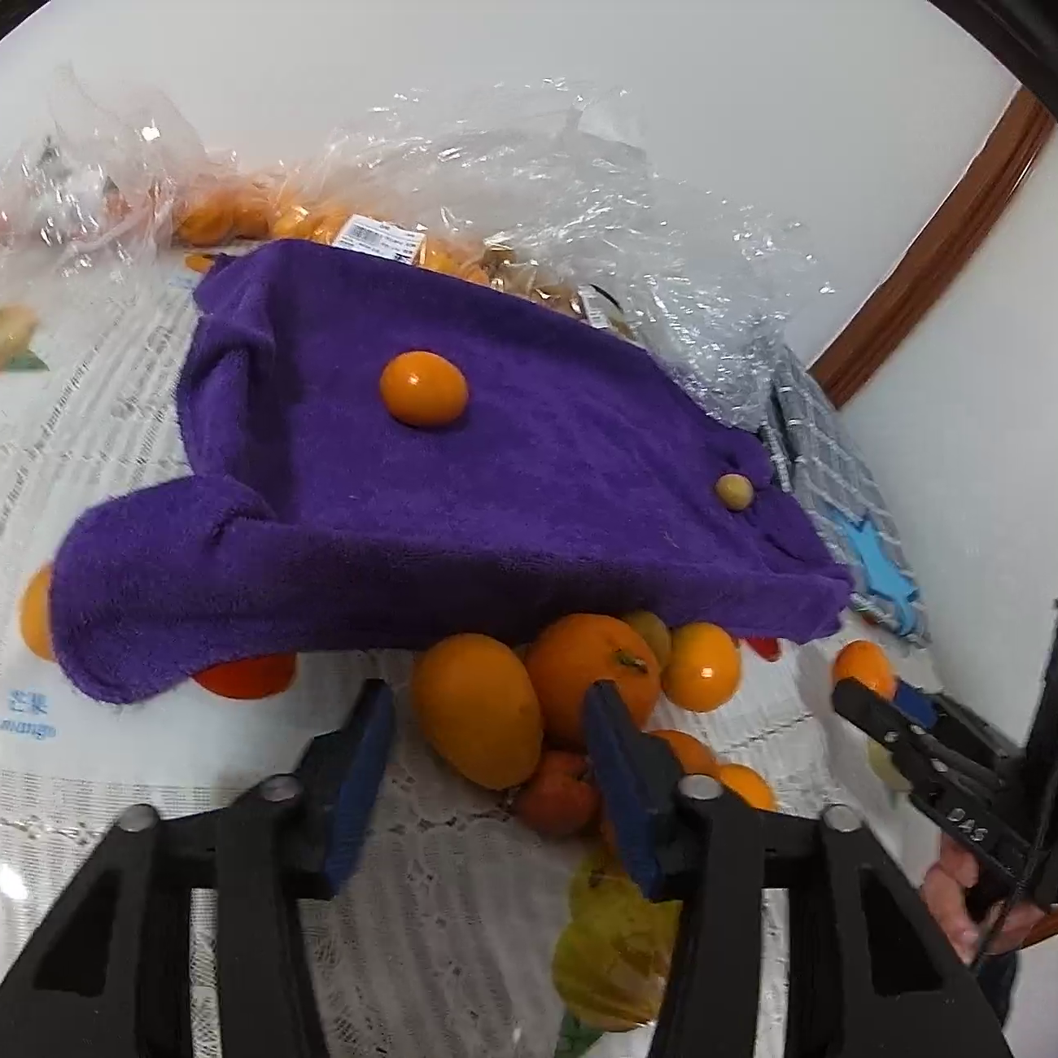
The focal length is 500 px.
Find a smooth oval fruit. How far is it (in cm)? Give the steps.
Location: (476, 710)
Opposite edges: (449, 638), (509, 789)
Size in pixels = sqrt((509 - 449)^2 + (789 - 638)^2) = 162 px
Actual size: about 4.1 cm
Distance = focal length * actual size / size in pixels = 500 * 4.1 / 162 = 12.7 cm
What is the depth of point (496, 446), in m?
0.22
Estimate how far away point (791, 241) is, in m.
0.24
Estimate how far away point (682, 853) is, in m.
0.07
